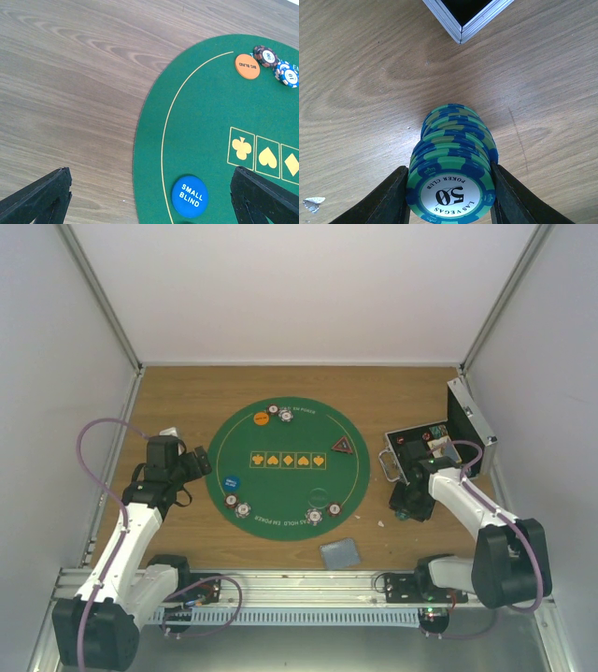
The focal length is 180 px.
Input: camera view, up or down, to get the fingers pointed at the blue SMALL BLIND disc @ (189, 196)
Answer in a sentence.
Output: In the camera picture, the vertical way to aim at the blue SMALL BLIND disc @ (189, 196) is down.
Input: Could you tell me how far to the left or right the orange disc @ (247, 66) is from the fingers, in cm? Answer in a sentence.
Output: The left-right offset of the orange disc @ (247, 66) with respect to the end effector is 17.3cm to the right.
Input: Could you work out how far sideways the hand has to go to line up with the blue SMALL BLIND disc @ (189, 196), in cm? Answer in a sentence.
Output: The left/right gap between the gripper fingers and the blue SMALL BLIND disc @ (189, 196) measures 5.0cm to the right.
